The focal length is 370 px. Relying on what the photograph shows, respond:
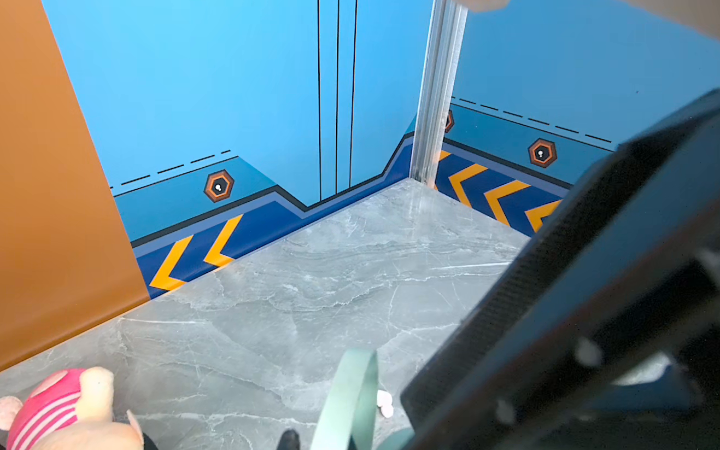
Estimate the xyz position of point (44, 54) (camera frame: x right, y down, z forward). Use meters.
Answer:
(-0.301, -0.152, 0.323)

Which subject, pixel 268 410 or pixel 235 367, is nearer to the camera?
pixel 268 410

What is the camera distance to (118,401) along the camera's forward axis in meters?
0.362

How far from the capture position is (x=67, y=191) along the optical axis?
1.244 ft

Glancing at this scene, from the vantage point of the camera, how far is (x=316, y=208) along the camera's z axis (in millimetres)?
676

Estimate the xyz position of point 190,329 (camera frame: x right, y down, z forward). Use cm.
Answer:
(-21.8, 12.5, 44.4)

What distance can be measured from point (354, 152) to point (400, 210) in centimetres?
13.2

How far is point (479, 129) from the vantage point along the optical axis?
2.399 feet

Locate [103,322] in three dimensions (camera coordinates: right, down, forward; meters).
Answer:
(-0.357, 0.127, 0.466)

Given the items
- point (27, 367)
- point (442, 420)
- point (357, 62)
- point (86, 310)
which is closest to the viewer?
point (442, 420)

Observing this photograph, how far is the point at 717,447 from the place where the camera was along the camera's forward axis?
0.278ft

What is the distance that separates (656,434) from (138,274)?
54.1 cm

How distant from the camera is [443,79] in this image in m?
0.729

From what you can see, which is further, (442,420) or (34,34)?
(34,34)

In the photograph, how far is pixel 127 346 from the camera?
16.39 inches

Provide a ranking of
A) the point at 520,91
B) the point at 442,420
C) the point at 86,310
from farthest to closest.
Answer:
1. the point at 520,91
2. the point at 86,310
3. the point at 442,420

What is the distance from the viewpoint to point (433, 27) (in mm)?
693

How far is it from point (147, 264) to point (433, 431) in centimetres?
52.1

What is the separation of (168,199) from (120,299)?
0.491ft

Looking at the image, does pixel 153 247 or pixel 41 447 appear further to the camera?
pixel 153 247

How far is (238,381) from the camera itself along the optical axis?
0.395 metres

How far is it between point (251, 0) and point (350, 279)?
363 millimetres

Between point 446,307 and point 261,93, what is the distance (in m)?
0.375
